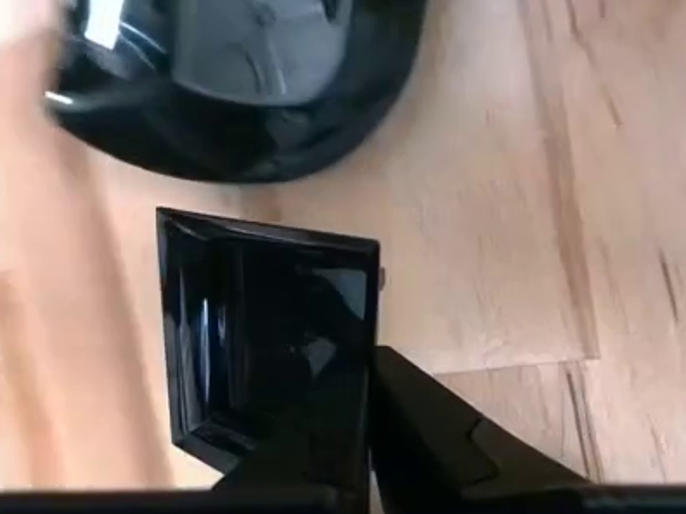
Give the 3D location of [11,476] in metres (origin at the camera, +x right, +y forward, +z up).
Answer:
(-0.122, 0.197, -0.081)

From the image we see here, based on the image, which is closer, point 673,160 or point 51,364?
point 673,160

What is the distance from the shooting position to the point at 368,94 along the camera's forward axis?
0.448 ft

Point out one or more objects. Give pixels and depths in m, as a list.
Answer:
- rounded plate (239, 63): 0.137 m
- small square black plate (257, 333): 0.121 m

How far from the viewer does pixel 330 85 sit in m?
0.137

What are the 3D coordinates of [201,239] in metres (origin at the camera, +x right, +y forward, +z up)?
(-0.031, 0.123, 0.004)

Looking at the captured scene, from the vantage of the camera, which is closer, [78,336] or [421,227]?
[421,227]

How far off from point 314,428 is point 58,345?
0.145 m

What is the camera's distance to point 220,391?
0.417ft

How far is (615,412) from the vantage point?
0.466 ft

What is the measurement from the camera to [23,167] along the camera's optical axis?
174 millimetres

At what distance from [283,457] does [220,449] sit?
0.230ft

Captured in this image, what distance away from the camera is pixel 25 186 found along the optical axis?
0.175 metres

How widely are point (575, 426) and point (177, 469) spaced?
0.396 feet

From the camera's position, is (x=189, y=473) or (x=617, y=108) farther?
(x=189, y=473)

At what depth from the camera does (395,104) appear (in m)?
0.143

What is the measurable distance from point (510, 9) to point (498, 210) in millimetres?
47

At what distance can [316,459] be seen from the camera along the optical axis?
62 mm
